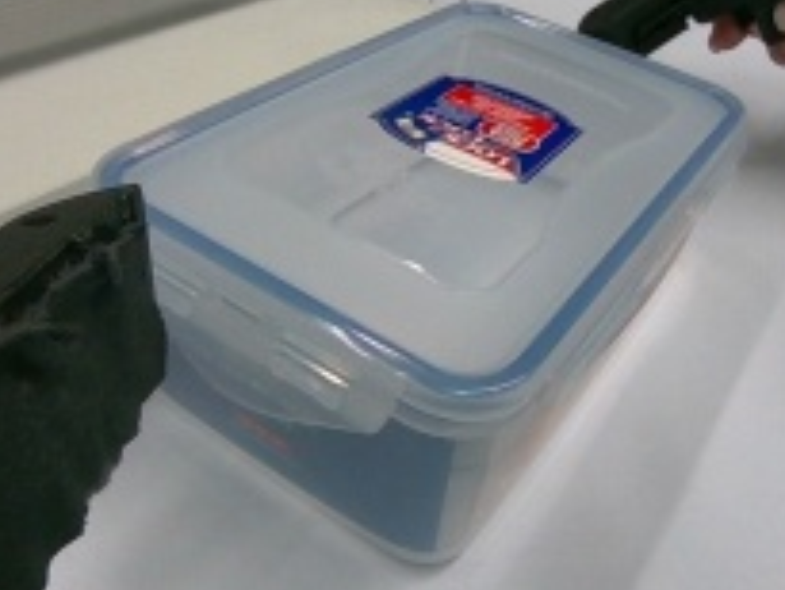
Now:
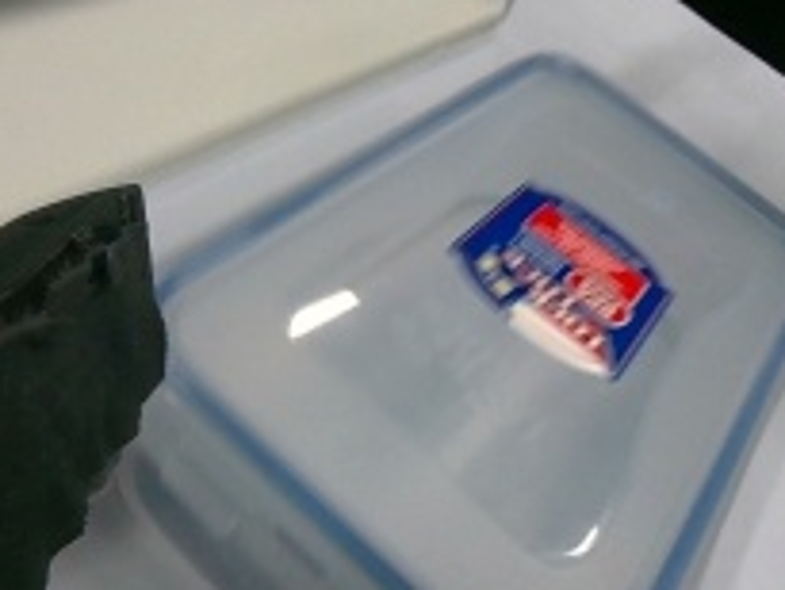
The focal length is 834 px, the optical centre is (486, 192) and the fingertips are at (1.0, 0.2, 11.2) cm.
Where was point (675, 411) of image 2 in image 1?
[586, 201]
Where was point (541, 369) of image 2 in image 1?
[455, 179]
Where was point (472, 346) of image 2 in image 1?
[390, 169]
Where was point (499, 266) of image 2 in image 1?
[414, 122]
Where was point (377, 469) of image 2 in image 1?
[302, 243]
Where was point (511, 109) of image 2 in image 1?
[433, 36]
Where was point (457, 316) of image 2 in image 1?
[377, 153]
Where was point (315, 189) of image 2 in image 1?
[254, 97]
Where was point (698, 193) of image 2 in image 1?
[613, 72]
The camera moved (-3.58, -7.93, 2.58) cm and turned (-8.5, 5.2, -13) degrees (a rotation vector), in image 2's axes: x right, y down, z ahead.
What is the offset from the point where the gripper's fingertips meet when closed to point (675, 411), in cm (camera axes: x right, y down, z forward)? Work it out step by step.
Match in image 1: (586, 201)
Lens distortion: small
Corrected for the turn = (586, 201) rotated by (8.5, -5.2, 13) degrees = (520, 92)
Shift in y = 92 − 411 = -319 px
Pixels from centre = 92 − 192 = -100 px
Depth = (focal length × move down − pixels from centre × move ahead) / shift = (834 × (-7.93) − (-100) × 2.58) / (-319) = (-6613.62 − (-258)) / (-319) = -6355.62 / (-319) = 19.9 cm
Right of the camera = (x − centre x) × depth / focal length = (675 − 486) × 19.9 / 834 = 4.5 cm
Down from the camera = (y − centre y) × depth / focal length = (411 − 192) × 19.9 / 834 = 5.2 cm
From the fingertips = (right, down, depth) − fingertips = (4.5, 5.2, 19.9) − (1.0, 0.2, 11.2) = (3.5, 5.0, 8.7) cm
Between the fingers? no
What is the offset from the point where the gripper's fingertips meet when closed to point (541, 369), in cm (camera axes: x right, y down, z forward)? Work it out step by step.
Match in image 1: (455, 179)
Lens distortion: small
Corrected for the turn = (455, 179) rotated by (8.5, -5.2, 13) degrees = (396, 39)
Shift in y = 39 − 369 = -330 px
Pixels from centre = 39 − 192 = -153 px
Depth = (focal length × move down − pixels from centre × move ahead) / shift = (834 × (-7.93) − (-153) × 2.58) / (-330) = (-6613.62 − (-394.74)) / (-330) = -6218.88 / (-330) = 18.8 cm
Right of the camera = (x − centre x) × depth / focal length = (541 − 486) × 18.8 / 834 = 1.2 cm
Down from the camera = (y − centre y) × depth / focal length = (369 − 192) × 18.8 / 834 = 4.0 cm
From the fingertips = (right, down, depth) − fingertips = (1.2, 4.0, 18.8) − (1.0, 0.2, 11.2) = (0.2, 3.8, 7.6) cm
Between the fingers? no
